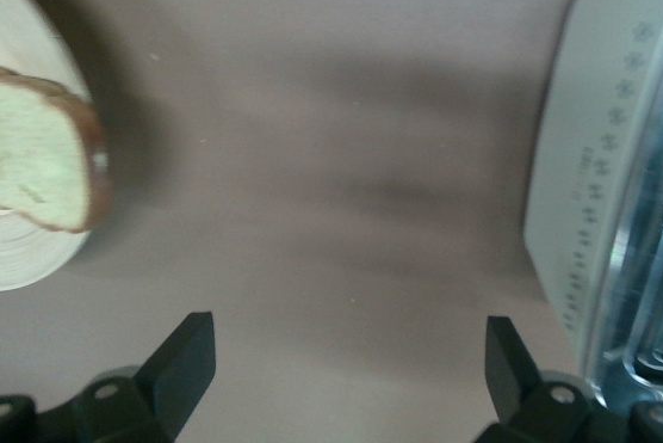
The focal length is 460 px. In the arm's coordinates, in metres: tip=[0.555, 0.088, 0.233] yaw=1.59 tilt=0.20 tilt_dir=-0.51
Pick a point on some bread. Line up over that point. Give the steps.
Bread: pixel (54, 174)
Going straight down, the gripper lands at: (397, 148)
Offset right in the picture ≈ -0.265 m
Offset up in the picture ≈ -0.009 m
Picture right, in the arm's axes = (cos(yaw), sin(yaw)) = (cos(1.59), sin(1.59)) = (-0.019, 1.000)
Picture up, in the arm's axes = (-sin(yaw), cos(yaw)) = (-1.000, -0.019)
Move = offset right * picture right + offset up * picture up = -0.265 * (-0.019, 1.000) + (-0.009) * (-1.000, -0.019) = (0.014, -0.265) m
Goal = tip + move = (0.555, 0.088) + (0.014, -0.265) = (0.569, -0.177) m
Length of the move = sqrt(0.014^2 + (-0.265)^2) = 0.265 m
Lined up already (within 0.02 m)? 0.265 >= 0.02, so no
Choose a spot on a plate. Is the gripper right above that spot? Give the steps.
Plate: pixel (32, 251)
Going straight down, the gripper lands at: (397, 148)
Offset right in the picture ≈ -0.337 m
Offset up in the picture ≈ -0.098 m
Picture right, in the arm's axes = (cos(yaw), sin(yaw)) = (cos(1.59), sin(1.59)) = (-0.019, 1.000)
Picture up, in the arm's axes = (-sin(yaw), cos(yaw)) = (-1.000, -0.019)
Move = offset right * picture right + offset up * picture up = -0.337 * (-0.019, 1.000) + (-0.098) * (-1.000, -0.019) = (0.104, -0.335) m
Goal = tip + move = (0.555, 0.088) + (0.104, -0.335) = (0.659, -0.247) m
Length of the move = sqrt(0.104^2 + (-0.335)^2) = 0.351 m
Lined up (within 0.02 m)? 0.351 >= 0.02, so no
